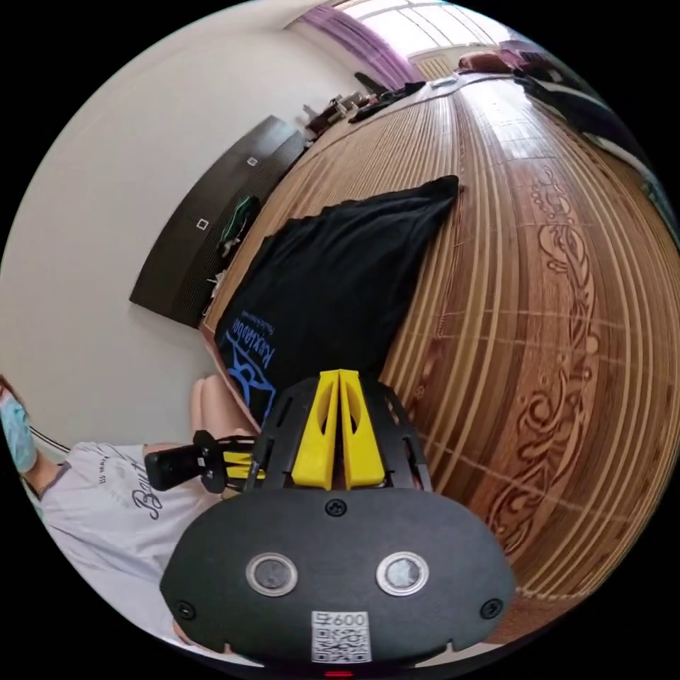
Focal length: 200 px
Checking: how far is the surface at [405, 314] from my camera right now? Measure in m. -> Around 0.241 m
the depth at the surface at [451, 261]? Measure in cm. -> Around 20.4 cm
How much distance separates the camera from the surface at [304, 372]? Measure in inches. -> Around 12.5 in
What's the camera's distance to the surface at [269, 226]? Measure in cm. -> Around 89.1 cm
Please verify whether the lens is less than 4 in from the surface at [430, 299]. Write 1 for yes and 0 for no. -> 0
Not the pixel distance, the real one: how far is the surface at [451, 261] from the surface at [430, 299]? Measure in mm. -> Around 55 mm
